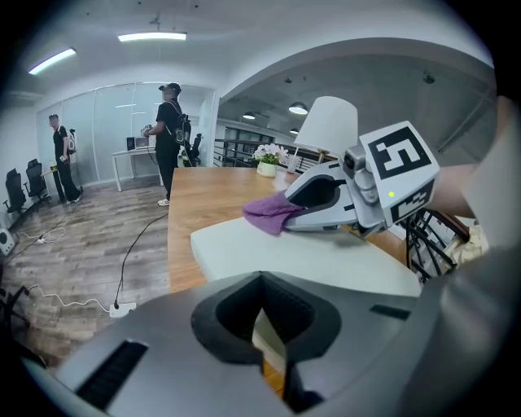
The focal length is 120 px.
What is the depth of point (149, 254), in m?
0.826
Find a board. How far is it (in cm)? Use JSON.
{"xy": [310, 252], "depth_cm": 14.7}
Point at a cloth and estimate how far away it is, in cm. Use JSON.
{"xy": [273, 215], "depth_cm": 16.2}
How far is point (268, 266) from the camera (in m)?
0.128
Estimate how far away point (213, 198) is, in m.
0.356
